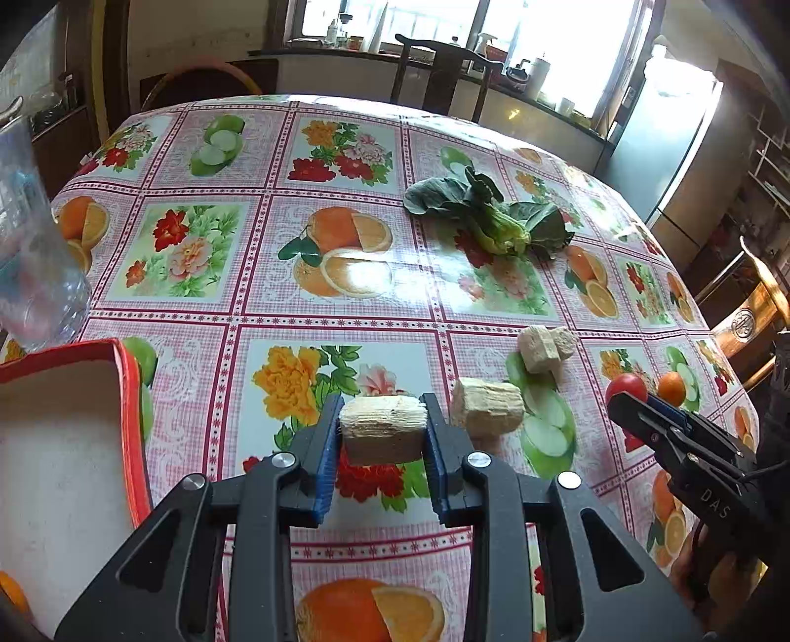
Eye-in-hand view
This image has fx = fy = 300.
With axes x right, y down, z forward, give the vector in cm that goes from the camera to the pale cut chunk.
(0.1, 3.4, 10.0)

